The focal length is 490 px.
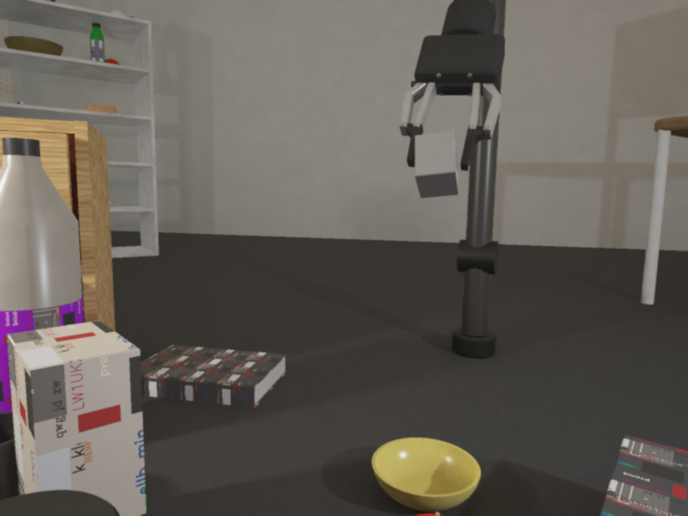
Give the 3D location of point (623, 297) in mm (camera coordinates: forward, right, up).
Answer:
(1315, 750, -107)

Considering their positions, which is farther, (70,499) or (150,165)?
(150,165)

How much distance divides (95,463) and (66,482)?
1.8cm

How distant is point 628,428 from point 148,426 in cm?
55.2

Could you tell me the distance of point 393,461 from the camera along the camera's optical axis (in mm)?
463

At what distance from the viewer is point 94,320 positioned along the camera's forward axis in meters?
0.585

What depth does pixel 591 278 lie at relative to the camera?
163.0cm

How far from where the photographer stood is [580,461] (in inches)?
19.53

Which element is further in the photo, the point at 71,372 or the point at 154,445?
the point at 154,445

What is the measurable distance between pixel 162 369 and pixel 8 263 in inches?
10.68

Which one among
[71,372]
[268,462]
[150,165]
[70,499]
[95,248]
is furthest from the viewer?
[150,165]

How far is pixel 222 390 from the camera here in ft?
2.012

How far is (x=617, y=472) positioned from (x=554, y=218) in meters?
2.520

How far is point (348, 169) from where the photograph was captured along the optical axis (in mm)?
2854

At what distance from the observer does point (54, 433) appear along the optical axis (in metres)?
0.295

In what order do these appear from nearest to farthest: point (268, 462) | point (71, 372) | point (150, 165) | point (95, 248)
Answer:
point (71, 372), point (268, 462), point (95, 248), point (150, 165)

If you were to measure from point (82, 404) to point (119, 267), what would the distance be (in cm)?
152.7

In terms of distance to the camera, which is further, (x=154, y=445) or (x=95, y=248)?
(x=95, y=248)

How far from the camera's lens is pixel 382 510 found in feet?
1.358

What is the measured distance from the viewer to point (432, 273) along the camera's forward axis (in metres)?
1.664

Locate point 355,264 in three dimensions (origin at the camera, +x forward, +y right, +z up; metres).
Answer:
(1.857, 0.044, -0.024)

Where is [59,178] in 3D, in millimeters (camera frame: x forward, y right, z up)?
(544, -316, 88)

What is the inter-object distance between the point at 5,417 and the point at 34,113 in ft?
5.870
